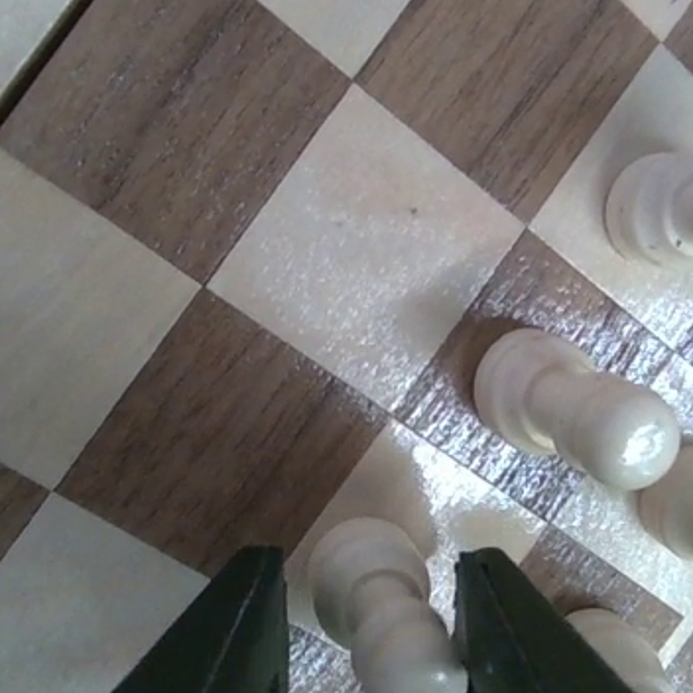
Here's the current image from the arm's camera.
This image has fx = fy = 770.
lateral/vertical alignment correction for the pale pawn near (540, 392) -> 20 millimetres to the right; 25 millimetres up
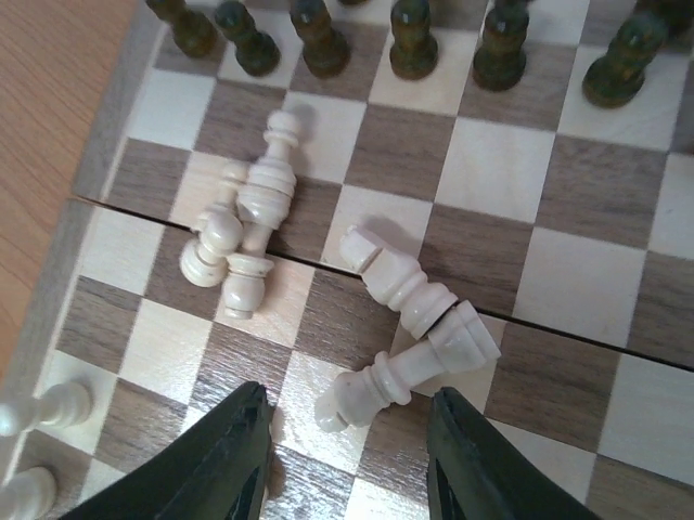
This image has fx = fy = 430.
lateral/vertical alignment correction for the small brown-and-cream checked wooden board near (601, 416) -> 68 millimetres to the right; 19 millimetres down
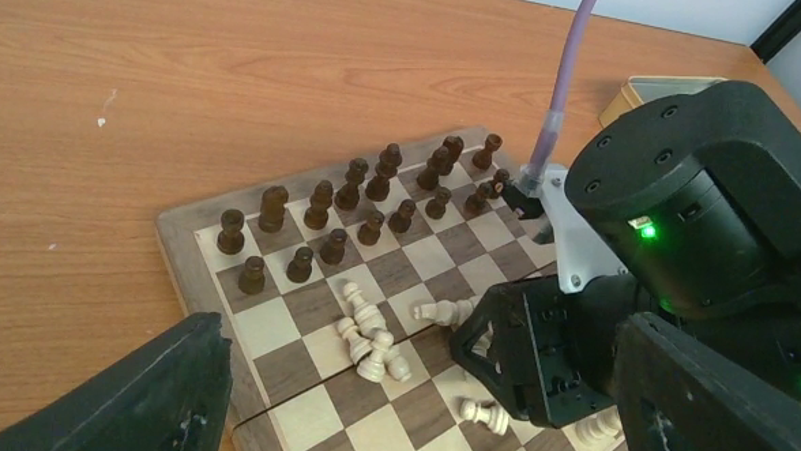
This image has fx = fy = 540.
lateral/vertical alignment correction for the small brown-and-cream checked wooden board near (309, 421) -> 62 millimetres to the left; 184 millimetres down
